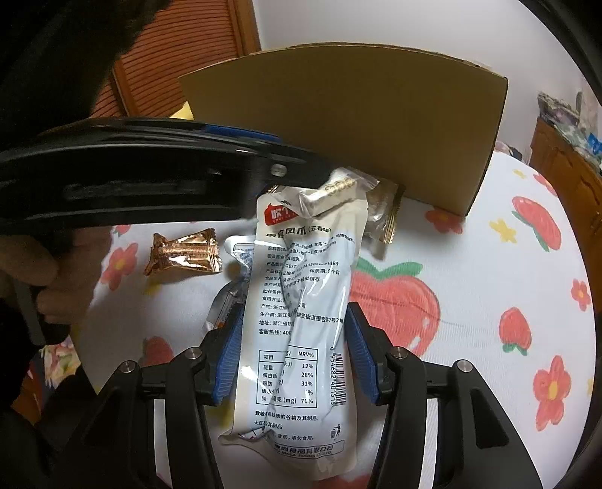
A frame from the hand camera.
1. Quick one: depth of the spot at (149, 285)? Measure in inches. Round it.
about 6 inches
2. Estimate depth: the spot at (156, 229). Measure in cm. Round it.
about 20 centimeters
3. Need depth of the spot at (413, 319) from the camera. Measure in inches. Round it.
about 5 inches
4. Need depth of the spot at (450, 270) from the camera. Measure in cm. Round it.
about 13 centimeters
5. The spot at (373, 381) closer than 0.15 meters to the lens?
yes
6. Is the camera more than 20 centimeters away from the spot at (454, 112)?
no
